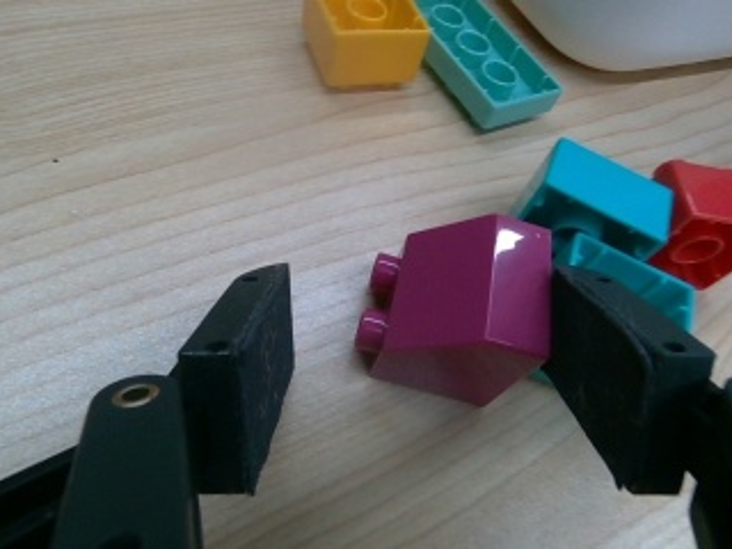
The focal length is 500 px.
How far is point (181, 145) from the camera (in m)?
0.139
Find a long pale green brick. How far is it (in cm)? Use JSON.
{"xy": [486, 62], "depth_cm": 16.8}
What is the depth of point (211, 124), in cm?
14.5
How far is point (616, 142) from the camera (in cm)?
18.1
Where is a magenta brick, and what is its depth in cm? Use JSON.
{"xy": [465, 307], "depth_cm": 8.6}
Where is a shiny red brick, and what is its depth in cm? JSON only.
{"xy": [721, 216], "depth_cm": 12.4}
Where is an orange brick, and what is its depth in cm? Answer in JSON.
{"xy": [364, 40], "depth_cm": 14.6}
